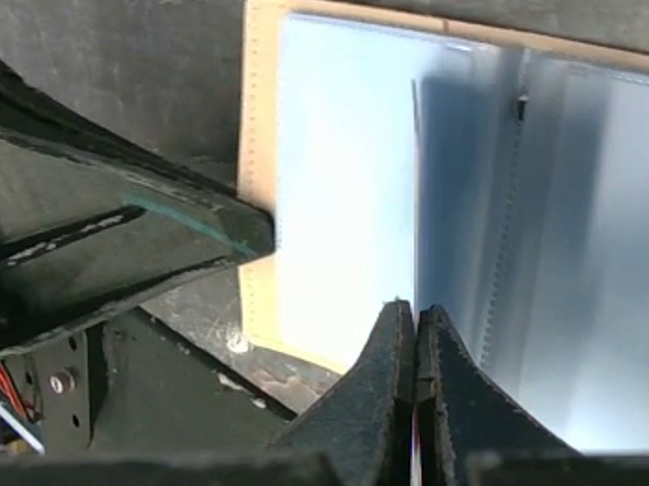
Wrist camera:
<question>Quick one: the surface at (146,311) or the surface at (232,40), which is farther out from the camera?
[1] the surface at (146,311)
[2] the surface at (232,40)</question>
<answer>1</answer>
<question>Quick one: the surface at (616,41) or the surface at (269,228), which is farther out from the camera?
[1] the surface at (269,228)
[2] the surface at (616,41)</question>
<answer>1</answer>
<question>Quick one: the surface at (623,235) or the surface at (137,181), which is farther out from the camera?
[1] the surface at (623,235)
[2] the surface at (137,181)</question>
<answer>2</answer>
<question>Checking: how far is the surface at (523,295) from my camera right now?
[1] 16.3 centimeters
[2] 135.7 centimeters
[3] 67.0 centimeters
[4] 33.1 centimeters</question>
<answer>1</answer>
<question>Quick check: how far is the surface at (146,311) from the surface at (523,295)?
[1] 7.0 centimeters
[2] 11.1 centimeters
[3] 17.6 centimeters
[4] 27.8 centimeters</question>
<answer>3</answer>
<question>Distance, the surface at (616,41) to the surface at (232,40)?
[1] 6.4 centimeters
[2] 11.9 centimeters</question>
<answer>2</answer>
